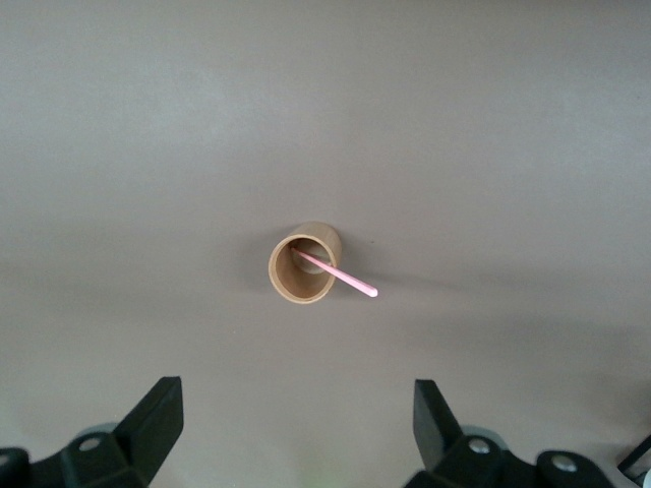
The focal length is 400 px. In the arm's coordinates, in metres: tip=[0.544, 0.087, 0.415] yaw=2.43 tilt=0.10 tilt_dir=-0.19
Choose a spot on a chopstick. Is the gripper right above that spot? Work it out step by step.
Chopstick: pixel (341, 276)
Where the gripper would land: (341, 239)
Error right in the image ~ 0.004 m
Error up in the image ~ -0.019 m
Image right, in the arm's axes = (cos(yaw), sin(yaw)) = (cos(2.43), sin(2.43)) = (-0.757, 0.653)
Image up, in the arm's axes = (-sin(yaw), cos(yaw)) = (-0.653, -0.757)
Move = error right * image right + error up * image up = 0.004 * (-0.757, 0.653) + (-0.019) * (-0.653, -0.757) = (0.009, 0.017) m
Goal = tip + move = (0.544, 0.087) + (0.009, 0.017) = (0.553, 0.104) m
Length of the move = sqrt(0.009**2 + 0.017**2) = 0.019 m
Lined up (within 0.02 m)? 0.019 < 0.02, so yes
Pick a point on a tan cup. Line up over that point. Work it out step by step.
Tan cup: pixel (301, 267)
Where the gripper would land: (341, 239)
Error right in the image ~ -0.058 m
Error up in the image ~ -0.040 m
Image right, in the arm's axes = (cos(yaw), sin(yaw)) = (cos(2.43), sin(2.43)) = (-0.757, 0.653)
Image up, in the arm's axes = (-sin(yaw), cos(yaw)) = (-0.653, -0.757)
Move = error right * image right + error up * image up = -0.058 * (-0.757, 0.653) + (-0.040) * (-0.653, -0.757) = (0.070, -0.008) m
Goal = tip + move = (0.544, 0.087) + (0.070, -0.008) = (0.614, 0.079) m
Length of the move = sqrt(0.070**2 + (-0.008)**2) = 0.070 m
Lined up already (within 0.02 m)? 0.070 >= 0.02, so no
